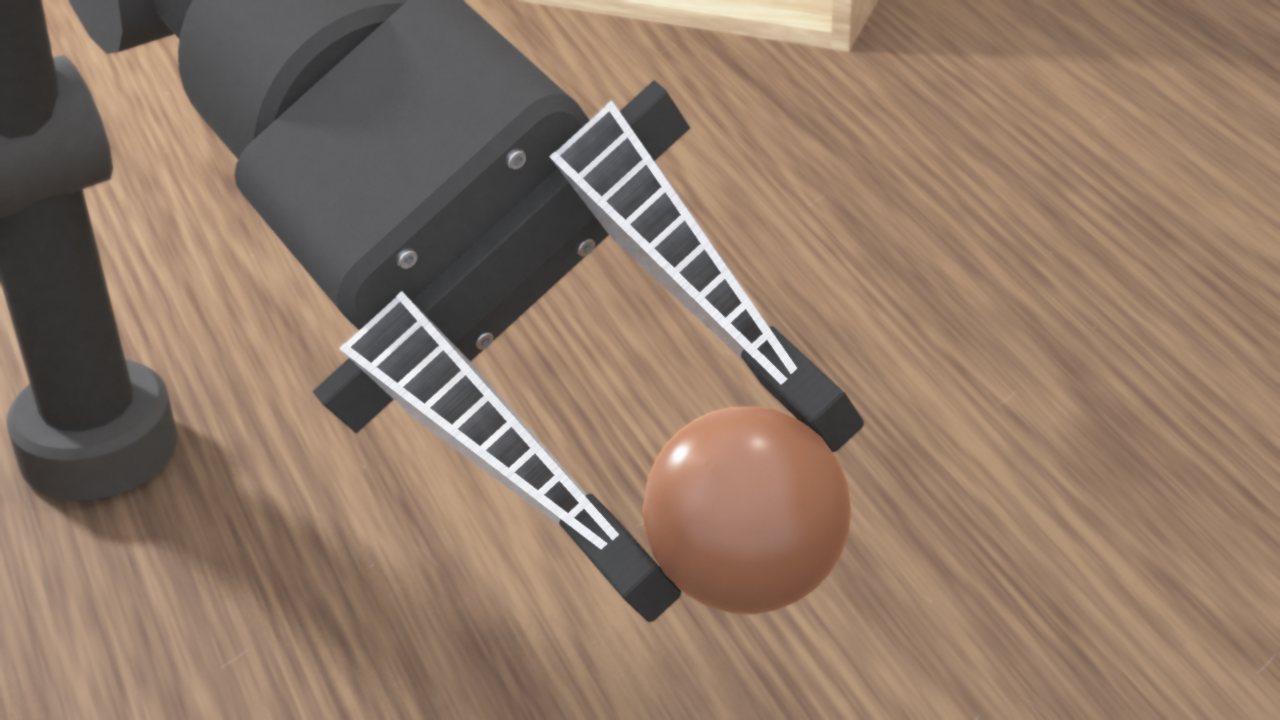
(1) Give me the range from the camera to the ball located at column 747, row 510. Give it in meters.
Solution: ~0.374m.
(2) Compare the depth of the point at column 465, row 111 and the point at column 1201, row 296. Which is farther?
Solution: The point at column 1201, row 296.
(3) Measure how far the ball located at column 747, row 510 and the point at column 122, row 419 are from each other. Give it in meters.
Solution: ~0.643m.
(4) Q: distance between the point at column 735, row 342 and the point at column 1201, row 296 (meters)?
Solution: ~0.719m.
(5) what depth is the point at column 200, row 361 at
Give it in meters.
Solution: ~1.045m.
(6) Does the gap between the lens and the point at column 122, row 419 exceed 2m?
Solution: Nope.
(7) How far do you reckon the point at column 513, row 347 is from the point at column 105, row 331 (meters)?
Solution: ~0.224m.
(8) Of the two, the point at column 735, row 342 and the point at column 105, row 331, which is closest to the camera?
Solution: The point at column 735, row 342.
